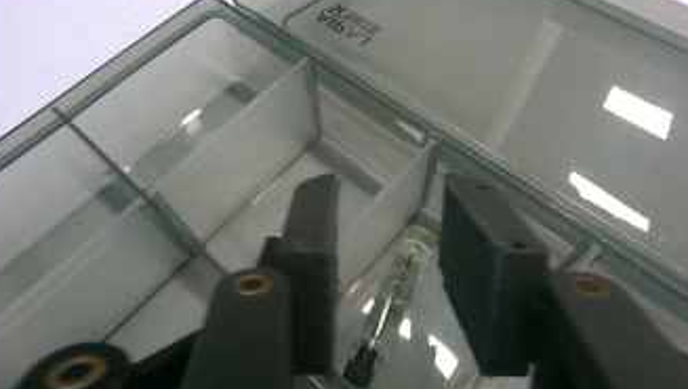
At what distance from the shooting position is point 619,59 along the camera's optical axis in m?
0.191

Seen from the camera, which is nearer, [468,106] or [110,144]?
[110,144]

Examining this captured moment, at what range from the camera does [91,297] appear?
12.8 cm

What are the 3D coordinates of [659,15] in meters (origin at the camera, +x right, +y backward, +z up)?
(0.137, -0.195, 0.078)

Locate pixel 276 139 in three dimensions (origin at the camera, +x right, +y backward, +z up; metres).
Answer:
(-0.023, -0.156, 0.019)

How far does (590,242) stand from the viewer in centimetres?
10.8

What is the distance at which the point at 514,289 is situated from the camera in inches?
2.95

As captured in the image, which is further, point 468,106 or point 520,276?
point 468,106

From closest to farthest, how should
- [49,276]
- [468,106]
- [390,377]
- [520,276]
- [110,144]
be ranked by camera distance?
1. [520,276]
2. [49,276]
3. [390,377]
4. [110,144]
5. [468,106]

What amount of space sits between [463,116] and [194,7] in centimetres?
10.7

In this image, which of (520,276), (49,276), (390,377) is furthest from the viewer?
(390,377)

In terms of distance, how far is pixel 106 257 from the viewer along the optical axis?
12.3 cm

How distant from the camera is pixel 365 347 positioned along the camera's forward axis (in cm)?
13.3

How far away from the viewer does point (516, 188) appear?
4.37 inches

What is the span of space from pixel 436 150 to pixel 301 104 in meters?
0.052

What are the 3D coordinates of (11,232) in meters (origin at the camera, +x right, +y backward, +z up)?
(-0.108, -0.149, -0.012)

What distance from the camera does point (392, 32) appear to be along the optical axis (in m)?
0.200

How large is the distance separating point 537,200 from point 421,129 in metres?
0.037

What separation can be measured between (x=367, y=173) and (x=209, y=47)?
0.077m

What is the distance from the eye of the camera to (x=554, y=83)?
186 millimetres

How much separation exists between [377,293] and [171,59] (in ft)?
0.361

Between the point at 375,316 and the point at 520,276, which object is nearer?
the point at 520,276

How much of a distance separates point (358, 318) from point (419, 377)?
0.98 inches
